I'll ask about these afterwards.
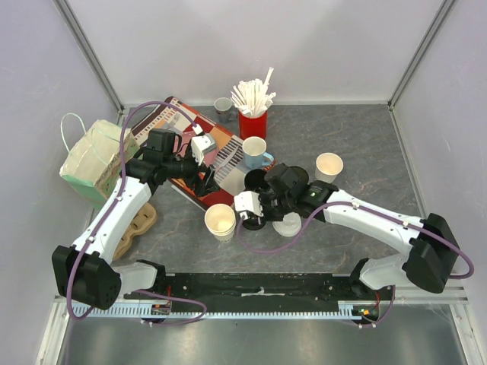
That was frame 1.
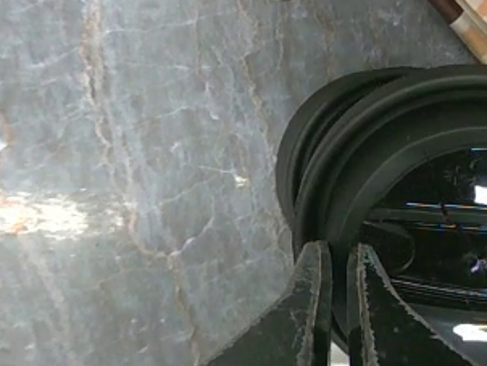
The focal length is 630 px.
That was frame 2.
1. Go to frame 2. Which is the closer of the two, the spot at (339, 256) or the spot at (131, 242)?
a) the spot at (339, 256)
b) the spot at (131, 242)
a
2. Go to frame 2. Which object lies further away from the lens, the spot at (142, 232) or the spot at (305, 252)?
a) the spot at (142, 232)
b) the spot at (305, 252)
a
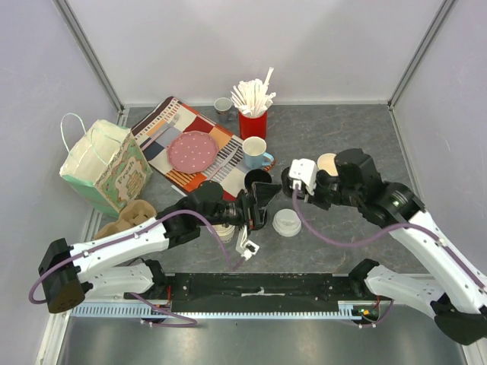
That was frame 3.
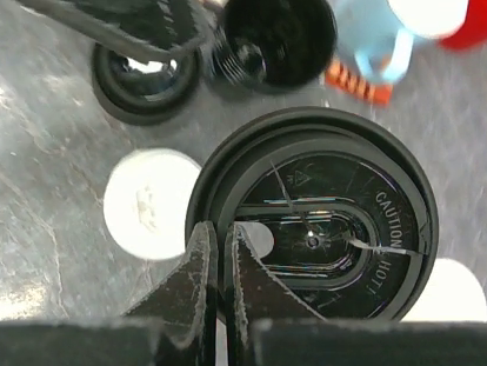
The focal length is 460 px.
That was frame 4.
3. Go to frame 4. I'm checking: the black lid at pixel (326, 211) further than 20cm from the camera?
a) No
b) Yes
a
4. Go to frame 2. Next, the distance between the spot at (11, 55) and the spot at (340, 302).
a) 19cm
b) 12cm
a
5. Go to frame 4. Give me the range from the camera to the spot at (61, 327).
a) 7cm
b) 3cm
b
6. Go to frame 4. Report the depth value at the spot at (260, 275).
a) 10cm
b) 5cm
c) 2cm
a
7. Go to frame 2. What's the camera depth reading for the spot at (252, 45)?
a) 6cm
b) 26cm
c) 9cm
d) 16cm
b
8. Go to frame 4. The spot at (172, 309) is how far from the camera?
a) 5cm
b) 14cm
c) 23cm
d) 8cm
d
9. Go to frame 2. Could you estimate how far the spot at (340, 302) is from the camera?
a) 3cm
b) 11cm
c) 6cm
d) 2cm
b
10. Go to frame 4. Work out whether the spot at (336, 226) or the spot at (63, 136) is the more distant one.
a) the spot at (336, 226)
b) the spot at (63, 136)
b
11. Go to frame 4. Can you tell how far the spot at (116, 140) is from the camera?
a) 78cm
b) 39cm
b
